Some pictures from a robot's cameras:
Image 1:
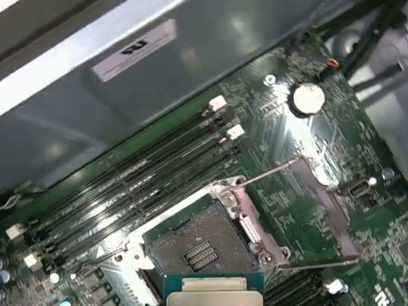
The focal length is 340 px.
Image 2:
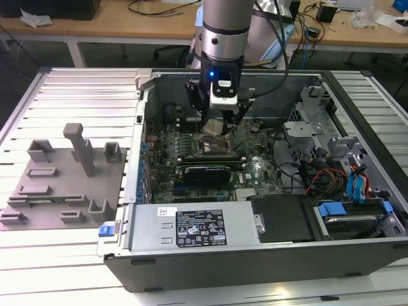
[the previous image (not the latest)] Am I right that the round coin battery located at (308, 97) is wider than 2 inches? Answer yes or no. no
